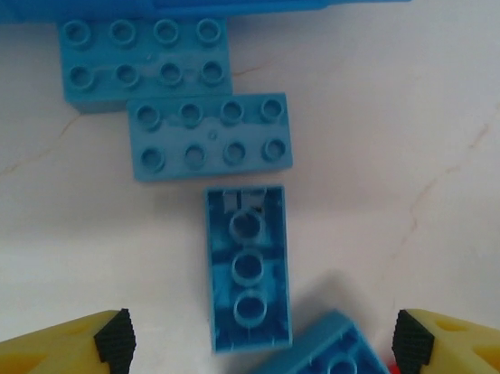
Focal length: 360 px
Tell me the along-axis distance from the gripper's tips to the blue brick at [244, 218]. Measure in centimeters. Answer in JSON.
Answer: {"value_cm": 5.4}
